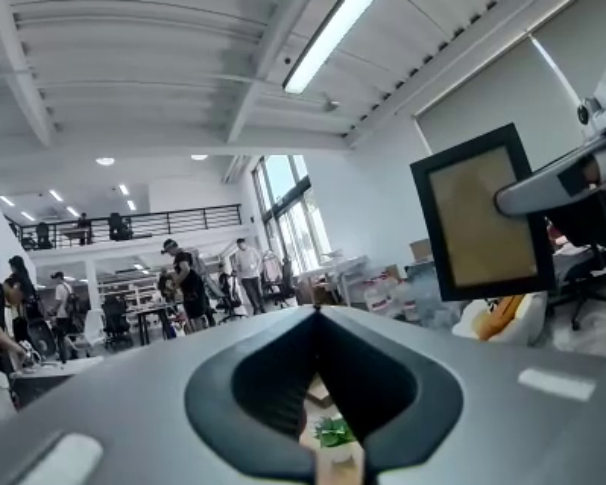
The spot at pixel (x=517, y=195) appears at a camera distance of 13.4 centimetres.
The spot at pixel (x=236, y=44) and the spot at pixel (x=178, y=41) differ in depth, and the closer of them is the spot at pixel (x=178, y=41).
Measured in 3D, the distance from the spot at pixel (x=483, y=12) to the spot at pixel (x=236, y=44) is 240.9 centimetres.
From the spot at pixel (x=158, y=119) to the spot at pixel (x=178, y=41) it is 90.1 centimetres.
